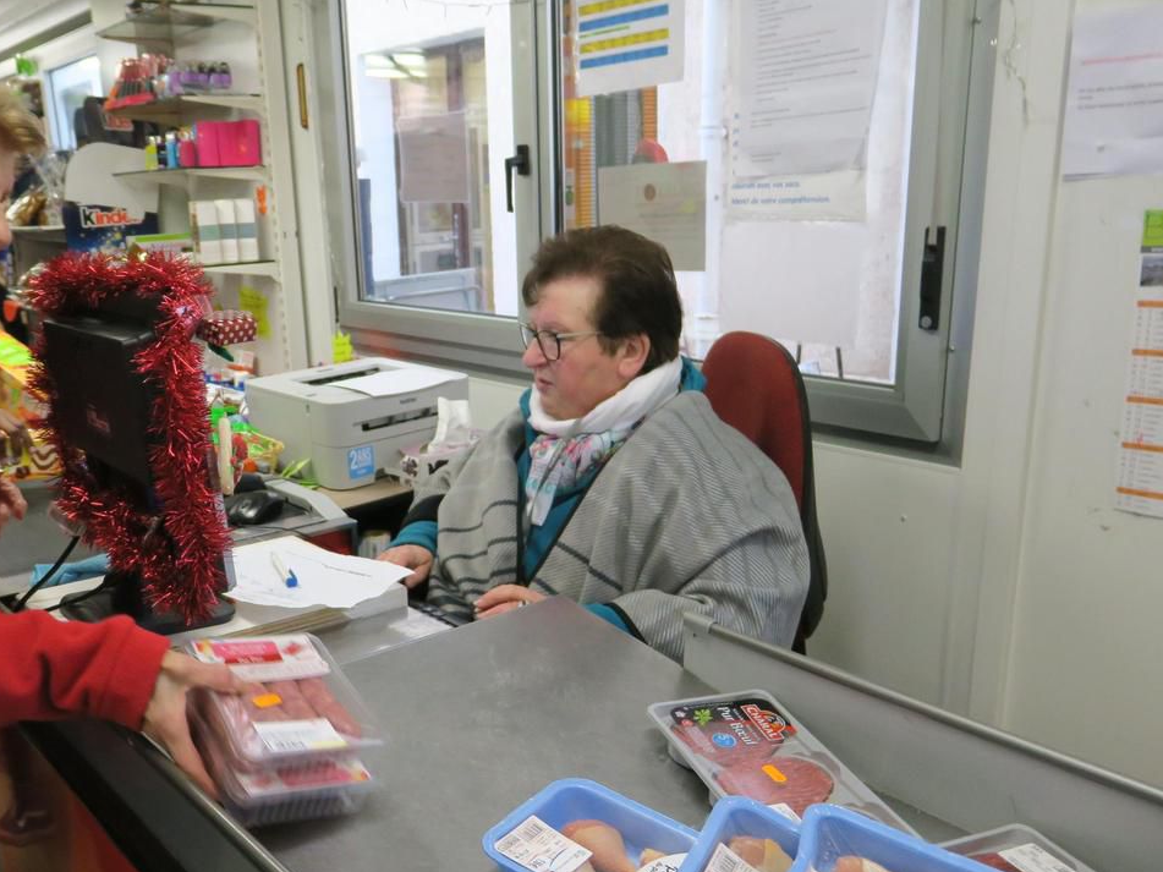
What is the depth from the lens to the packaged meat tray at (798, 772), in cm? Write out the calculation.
Opposite edges: (649, 708), (914, 835)
Real size across the line of sight ≈ 28.8 cm
Size in the image = sqrt((914 - 649)^2 + (835 - 708)^2) = 294 px
Focal length ≈ 990 px
Depth = focal length * real size / size in the image = 990 * 28.8 / 294 = 97.0 cm
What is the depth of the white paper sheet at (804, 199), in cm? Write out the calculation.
Opposite edges: (725, 195), (866, 195)
Real size across the line of sight ≈ 29.2 cm
Size in the image = 866 - 725 = 141 px
Depth = focal length * real size / size in the image = 990 * 29.2 / 141 = 205.0 cm
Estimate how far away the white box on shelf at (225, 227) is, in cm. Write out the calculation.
Opposite edges: (224, 199), (230, 263)
Real size across the line of sight ≈ 22.7 cm
Size in the image = sqrt((230 - 224)^2 + (263 - 199)^2) = 64 px
Depth = focal length * real size / size in the image = 990 * 22.7 / 64 = 351.1 cm
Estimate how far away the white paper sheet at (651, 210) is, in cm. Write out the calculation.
Opposite edges: (677, 162), (677, 270)
Real size across the line of sight ≈ 25.4 cm
Size in the image = 270 - 162 = 108 px
Depth = focal length * real size / size in the image = 990 * 25.4 / 108 = 232.8 cm
